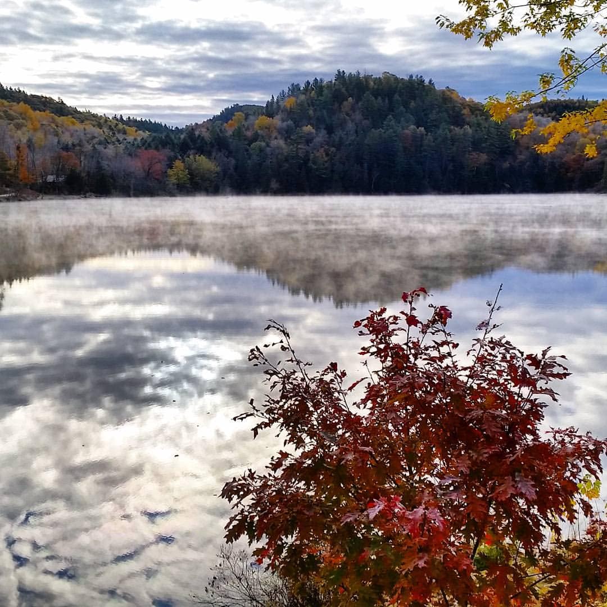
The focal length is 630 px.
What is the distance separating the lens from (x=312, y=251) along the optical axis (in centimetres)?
2428

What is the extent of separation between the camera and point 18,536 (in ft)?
17.6

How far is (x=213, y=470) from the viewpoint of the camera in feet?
21.5

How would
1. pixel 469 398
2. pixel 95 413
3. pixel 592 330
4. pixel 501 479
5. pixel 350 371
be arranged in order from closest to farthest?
pixel 501 479 < pixel 469 398 < pixel 95 413 < pixel 350 371 < pixel 592 330

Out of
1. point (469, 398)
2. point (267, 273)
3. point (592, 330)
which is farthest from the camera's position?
point (267, 273)

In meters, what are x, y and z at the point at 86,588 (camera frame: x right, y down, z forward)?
(-1.68, 2.20, 4.83)

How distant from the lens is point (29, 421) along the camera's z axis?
7707mm

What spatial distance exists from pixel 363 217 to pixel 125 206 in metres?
34.9

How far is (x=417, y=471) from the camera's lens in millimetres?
3850

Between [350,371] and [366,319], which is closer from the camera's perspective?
[366,319]

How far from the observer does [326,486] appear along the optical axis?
3744 mm

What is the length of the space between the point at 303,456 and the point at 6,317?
1163 cm

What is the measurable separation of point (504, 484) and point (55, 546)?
3996mm

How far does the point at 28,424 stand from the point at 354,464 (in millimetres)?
5457

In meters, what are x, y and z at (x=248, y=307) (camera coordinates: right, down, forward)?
(-1.28, 0.10, 14.48)

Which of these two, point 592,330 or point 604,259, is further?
point 604,259

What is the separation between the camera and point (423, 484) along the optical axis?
3.87 m

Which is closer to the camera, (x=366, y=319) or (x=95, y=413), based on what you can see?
(x=366, y=319)

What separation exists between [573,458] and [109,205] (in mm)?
72214

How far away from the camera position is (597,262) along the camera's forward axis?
68.7 feet

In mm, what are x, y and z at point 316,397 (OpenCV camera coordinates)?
(88, 657, 4367)

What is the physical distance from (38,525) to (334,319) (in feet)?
26.5

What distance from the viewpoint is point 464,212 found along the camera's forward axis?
5338cm
